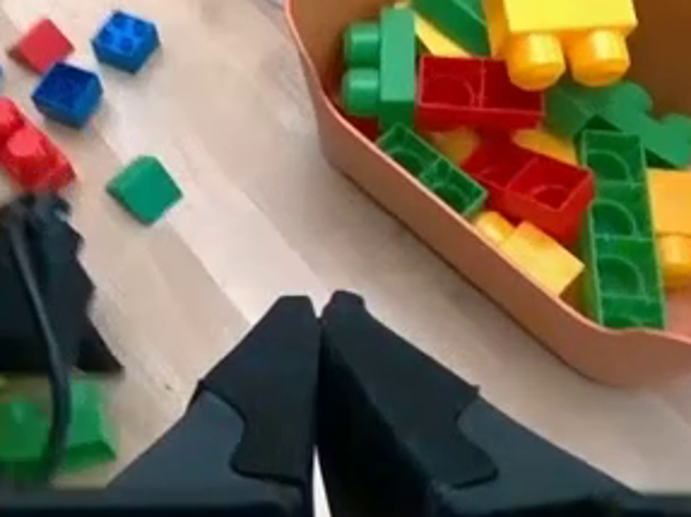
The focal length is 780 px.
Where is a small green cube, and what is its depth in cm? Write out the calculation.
Pixel: (140, 186)
Edge pixels: (125, 168), (166, 209)
Size in pixels = sqrt((166 - 125)^2 + (209 - 168)^2) = 58 px
Physical size: about 3.4 cm
Depth = focal length * physical size / size in pixels = 780 * 3.4 / 58 = 45.7 cm
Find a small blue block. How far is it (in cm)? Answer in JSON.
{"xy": [66, 97], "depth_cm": 49.0}
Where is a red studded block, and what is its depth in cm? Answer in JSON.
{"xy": [44, 46], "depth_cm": 51.8}
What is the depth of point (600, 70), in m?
0.379
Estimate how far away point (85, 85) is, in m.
0.502
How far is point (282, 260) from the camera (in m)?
0.443
